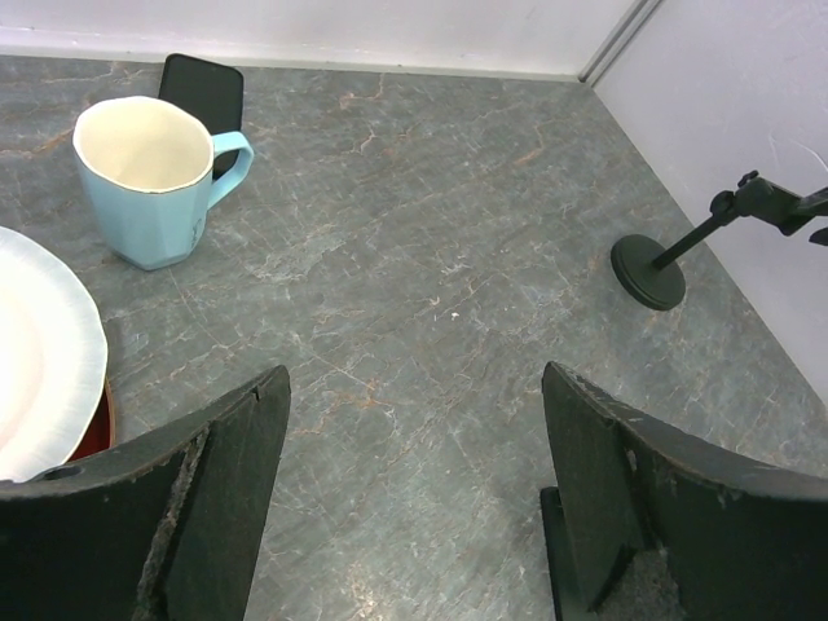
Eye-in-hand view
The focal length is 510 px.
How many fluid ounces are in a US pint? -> There are 16 US fluid ounces in a US pint.
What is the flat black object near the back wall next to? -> It is right next to the light blue mug, just behind it.
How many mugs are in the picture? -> There is one mug.
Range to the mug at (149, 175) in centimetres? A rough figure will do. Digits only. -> 38
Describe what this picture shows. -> Two dark gripper fingers reach over a grey marbled surface with a light blue mug, a flat black object, a white plate-like item at the left, and a black stand with a round base near a pale wall at the right.
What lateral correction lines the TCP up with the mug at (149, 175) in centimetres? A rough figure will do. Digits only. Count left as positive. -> 20
